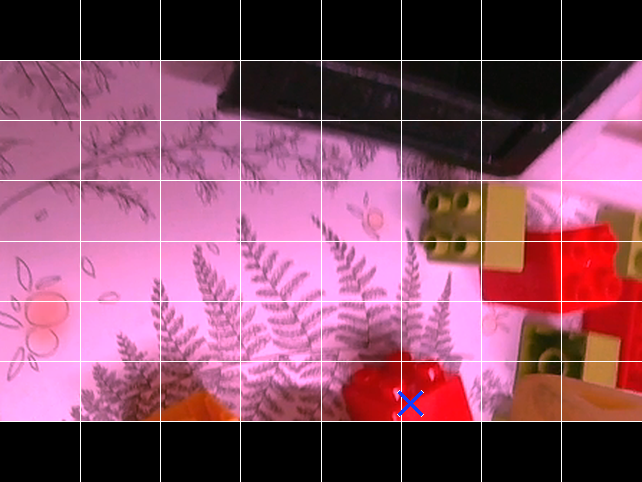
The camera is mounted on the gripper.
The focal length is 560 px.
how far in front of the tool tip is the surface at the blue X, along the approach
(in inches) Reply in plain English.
I'd say 2.7 inches.
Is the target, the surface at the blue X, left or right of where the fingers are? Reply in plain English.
Right, as far as I can tell.
